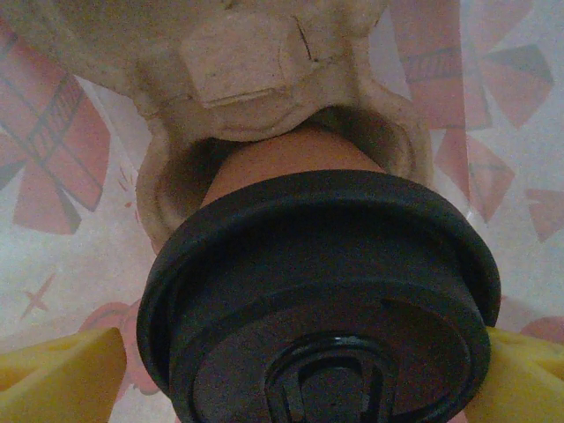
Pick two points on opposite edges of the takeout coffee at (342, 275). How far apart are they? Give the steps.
True size ≈ 7.9 cm
Opposite edges: (150, 275), (498, 275)
Size in pixels = 498 - 150 = 348 px
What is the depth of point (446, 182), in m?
0.17
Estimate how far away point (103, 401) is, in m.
0.08
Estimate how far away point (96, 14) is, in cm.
9.7
